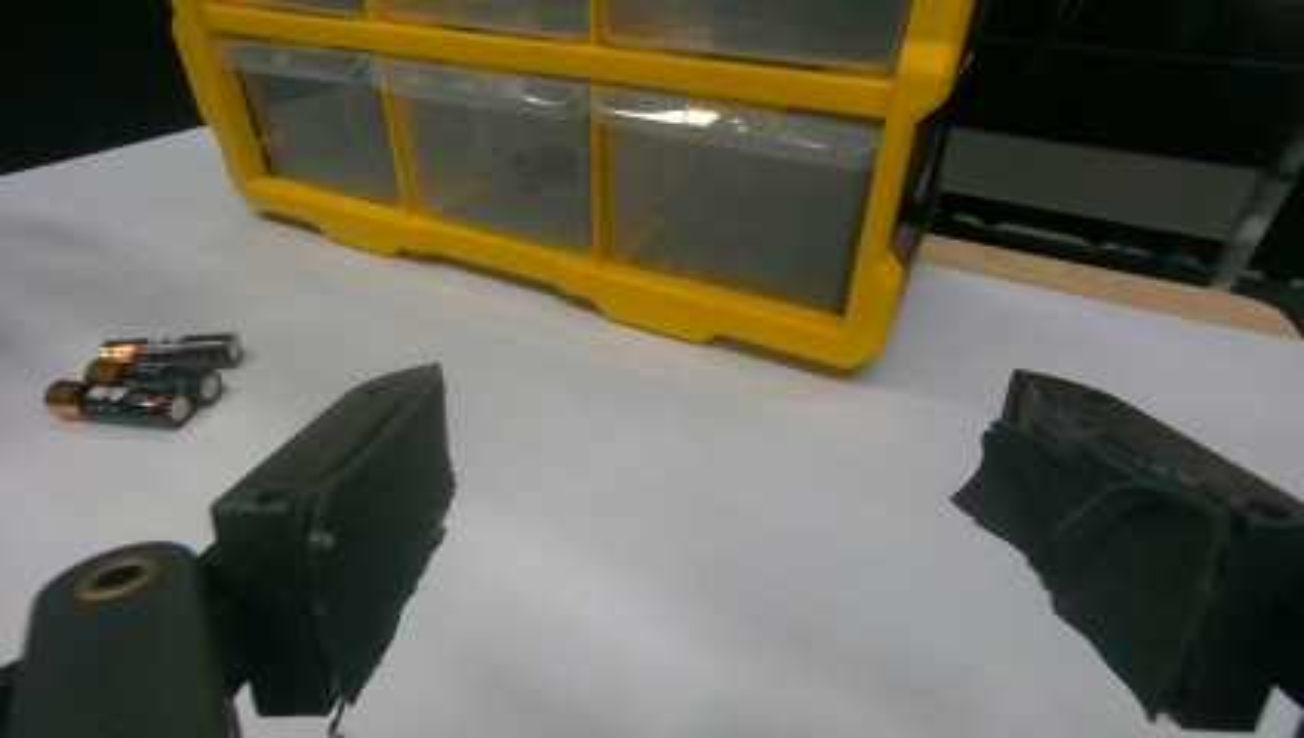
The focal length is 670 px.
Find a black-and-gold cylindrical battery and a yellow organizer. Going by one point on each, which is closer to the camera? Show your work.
Black-and-gold cylindrical battery: pixel (78, 401), depth ≈ 24.7 cm
Yellow organizer: pixel (659, 155), depth ≈ 28.3 cm
Comparison: 24.7 < 28.3
Closer: black-and-gold cylindrical battery
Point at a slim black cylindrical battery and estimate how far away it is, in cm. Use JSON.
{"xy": [161, 376], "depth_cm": 25.6}
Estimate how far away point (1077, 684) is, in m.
0.17
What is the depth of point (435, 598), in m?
0.19
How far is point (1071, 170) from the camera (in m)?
1.54
